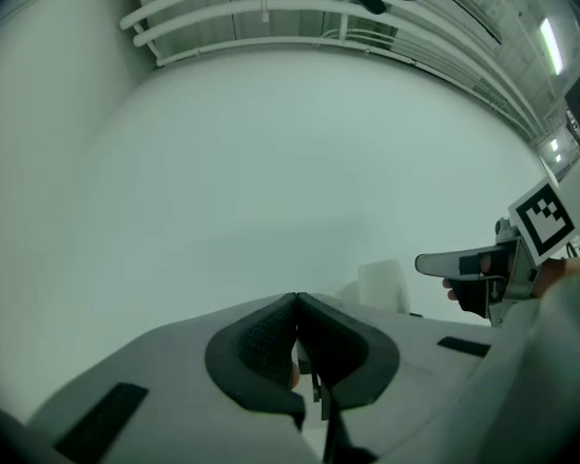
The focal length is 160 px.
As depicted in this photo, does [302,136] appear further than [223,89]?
No

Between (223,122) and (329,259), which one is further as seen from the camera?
(223,122)

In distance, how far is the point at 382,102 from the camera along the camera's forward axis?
477 mm

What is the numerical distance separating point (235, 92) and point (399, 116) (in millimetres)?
671

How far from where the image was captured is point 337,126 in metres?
0.414

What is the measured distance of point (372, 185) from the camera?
1.135 ft

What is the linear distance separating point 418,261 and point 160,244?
0.472m

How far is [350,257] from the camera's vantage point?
0.297 meters

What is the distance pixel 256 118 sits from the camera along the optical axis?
428mm

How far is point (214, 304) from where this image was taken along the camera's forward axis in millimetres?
274

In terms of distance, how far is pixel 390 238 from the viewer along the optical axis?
306mm

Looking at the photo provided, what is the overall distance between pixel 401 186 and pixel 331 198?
0.198 meters

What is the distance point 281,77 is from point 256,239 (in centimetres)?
75.2

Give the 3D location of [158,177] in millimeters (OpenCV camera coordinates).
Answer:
(-376, -146, 364)

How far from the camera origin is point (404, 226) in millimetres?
313

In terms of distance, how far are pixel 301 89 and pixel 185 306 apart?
797 millimetres

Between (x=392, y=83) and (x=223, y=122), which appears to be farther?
(x=392, y=83)

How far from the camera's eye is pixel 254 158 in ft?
1.224

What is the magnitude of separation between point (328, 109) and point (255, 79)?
0.407m

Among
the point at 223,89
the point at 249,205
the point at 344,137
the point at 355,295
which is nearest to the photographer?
the point at 355,295

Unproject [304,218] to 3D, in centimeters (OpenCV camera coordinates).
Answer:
(2.9, -2.7, 32.3)

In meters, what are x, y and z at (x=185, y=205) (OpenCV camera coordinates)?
(-0.249, -0.060, 0.336)

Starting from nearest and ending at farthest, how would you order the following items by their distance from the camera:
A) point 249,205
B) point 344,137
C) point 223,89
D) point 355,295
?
point 355,295
point 249,205
point 344,137
point 223,89
